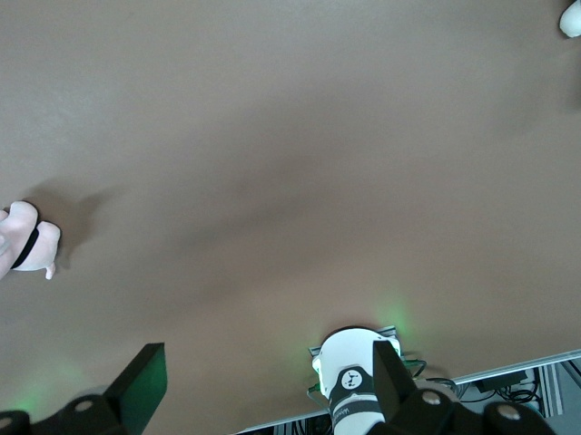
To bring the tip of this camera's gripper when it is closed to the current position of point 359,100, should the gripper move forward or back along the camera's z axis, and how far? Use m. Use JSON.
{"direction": "forward", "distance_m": 0.352}

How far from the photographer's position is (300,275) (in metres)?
0.665

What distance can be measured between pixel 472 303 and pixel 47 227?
0.798 m

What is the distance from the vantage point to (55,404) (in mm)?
868

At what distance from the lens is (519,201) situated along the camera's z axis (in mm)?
582

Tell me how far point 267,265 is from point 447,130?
1.242ft

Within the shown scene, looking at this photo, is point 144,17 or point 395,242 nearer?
point 144,17

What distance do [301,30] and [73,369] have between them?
2.838 ft

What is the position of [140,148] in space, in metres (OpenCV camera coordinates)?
(-0.244, -0.113, 0.559)

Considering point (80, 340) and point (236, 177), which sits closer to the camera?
point (236, 177)

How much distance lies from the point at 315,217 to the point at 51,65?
1.506 ft

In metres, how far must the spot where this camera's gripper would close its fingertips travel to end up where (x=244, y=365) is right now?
0.680

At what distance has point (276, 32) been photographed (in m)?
0.479

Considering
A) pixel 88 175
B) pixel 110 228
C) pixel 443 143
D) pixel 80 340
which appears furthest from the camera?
pixel 80 340

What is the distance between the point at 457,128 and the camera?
1.741ft

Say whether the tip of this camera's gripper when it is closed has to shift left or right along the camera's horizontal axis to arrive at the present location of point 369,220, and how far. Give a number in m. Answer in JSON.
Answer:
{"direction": "right", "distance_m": 0.144}

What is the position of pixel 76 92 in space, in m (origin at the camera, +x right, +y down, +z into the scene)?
(-0.325, -0.190, 0.523)

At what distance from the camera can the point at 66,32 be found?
48.5 cm

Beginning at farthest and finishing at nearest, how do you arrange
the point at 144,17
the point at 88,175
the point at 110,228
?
the point at 110,228, the point at 88,175, the point at 144,17

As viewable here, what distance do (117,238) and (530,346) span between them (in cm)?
85.6

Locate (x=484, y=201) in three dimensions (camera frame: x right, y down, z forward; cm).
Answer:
(32.1, -2.9, 58.4)

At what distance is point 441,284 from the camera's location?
66.4cm

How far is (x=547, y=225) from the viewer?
60.1 cm

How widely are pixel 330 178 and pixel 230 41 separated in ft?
0.826

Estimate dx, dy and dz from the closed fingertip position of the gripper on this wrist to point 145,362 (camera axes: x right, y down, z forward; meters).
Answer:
(-0.044, -0.006, -0.034)

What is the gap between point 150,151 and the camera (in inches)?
22.09

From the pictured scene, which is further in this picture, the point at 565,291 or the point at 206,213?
the point at 565,291
